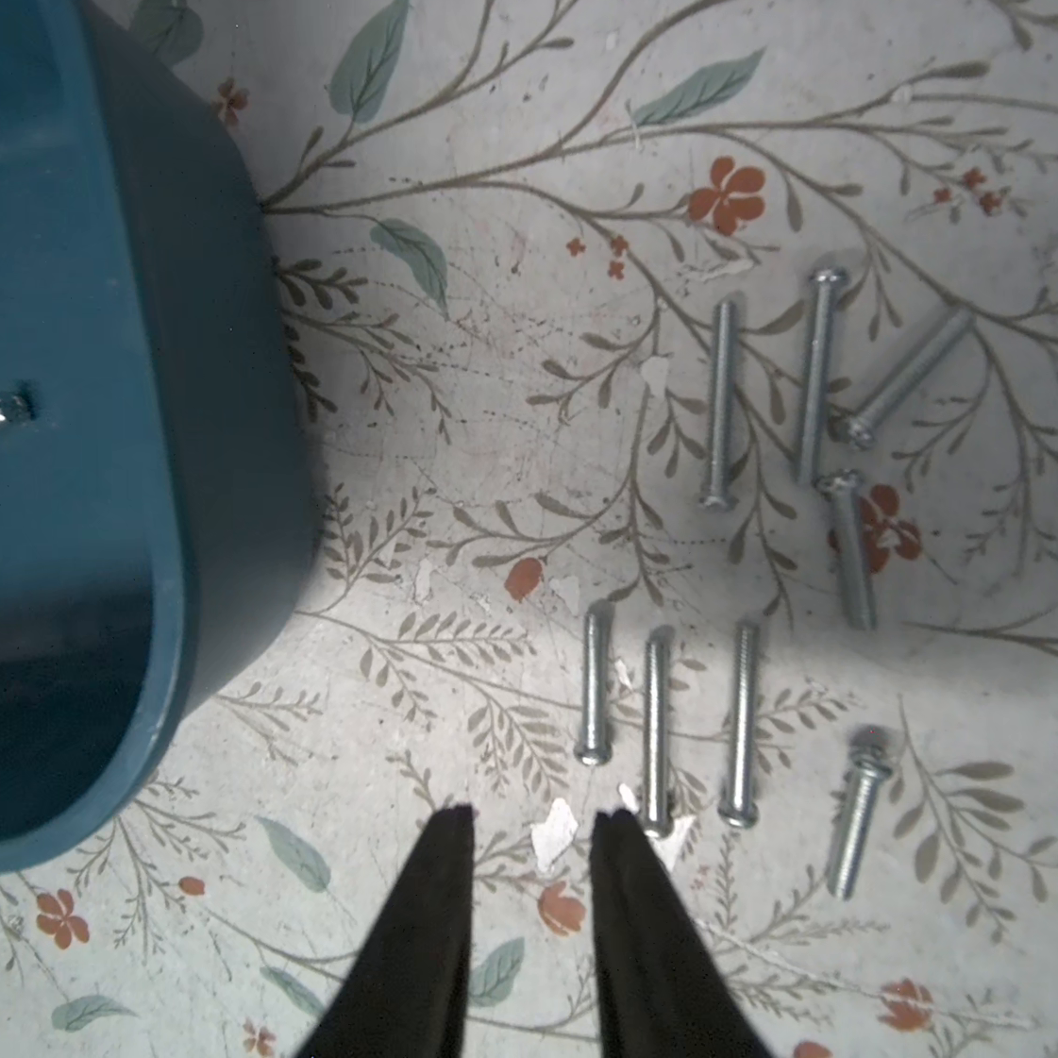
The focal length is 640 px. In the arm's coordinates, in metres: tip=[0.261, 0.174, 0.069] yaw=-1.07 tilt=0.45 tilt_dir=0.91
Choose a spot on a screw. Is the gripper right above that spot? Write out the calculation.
Screw: pixel (870, 772)
Spot straight below the gripper: (592, 694)
Error right in the image ≈ 0.061 m
Error up in the image ≈ -0.009 m
Image right, in the arm's axes = (cos(yaw), sin(yaw)) = (cos(-1.07), sin(-1.07)) = (0.480, -0.877)
Image up, in the arm's axes = (-sin(yaw), cos(yaw)) = (0.877, 0.480)
Move = error right × image right + error up × image up = 0.061 × (0.480, -0.877) + (-0.009) × (0.877, 0.480) = (0.021, -0.058) m
Target = tip + move = (0.261, 0.174) + (0.021, -0.058) = (0.282, 0.116) m
Length of the move = √(0.021² + (-0.058)²) = 0.062 m
Lined up (within 0.02 m)? 0.062 ≥ 0.02, so no
